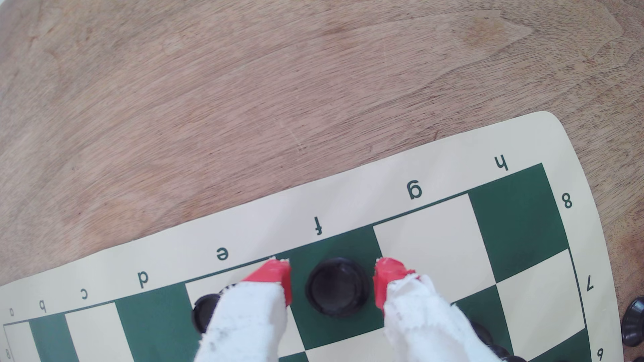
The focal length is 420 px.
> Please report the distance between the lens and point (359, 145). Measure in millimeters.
159 millimeters
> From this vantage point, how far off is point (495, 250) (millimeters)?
147 millimeters
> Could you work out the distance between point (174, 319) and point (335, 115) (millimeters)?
104 millimeters
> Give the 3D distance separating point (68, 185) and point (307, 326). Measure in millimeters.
132 millimeters
